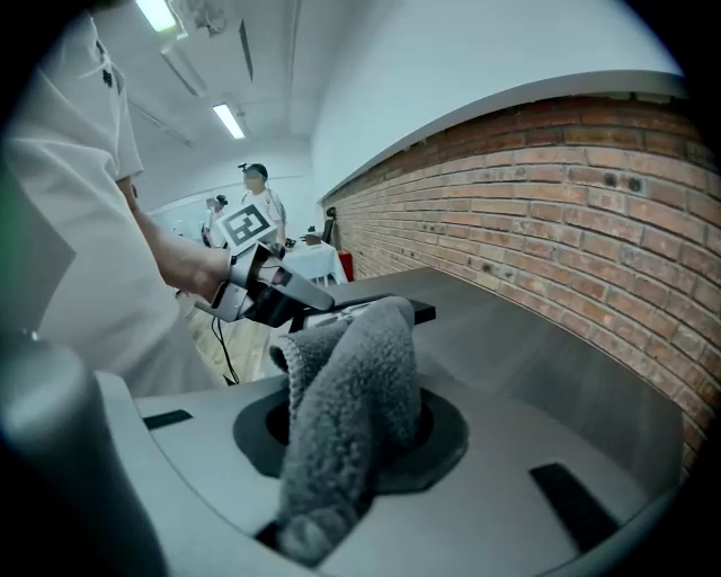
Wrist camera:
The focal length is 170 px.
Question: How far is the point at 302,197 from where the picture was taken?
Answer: 11.9ft.

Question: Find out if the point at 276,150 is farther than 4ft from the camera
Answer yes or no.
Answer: Yes.

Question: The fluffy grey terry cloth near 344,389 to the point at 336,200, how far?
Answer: 9.5ft.

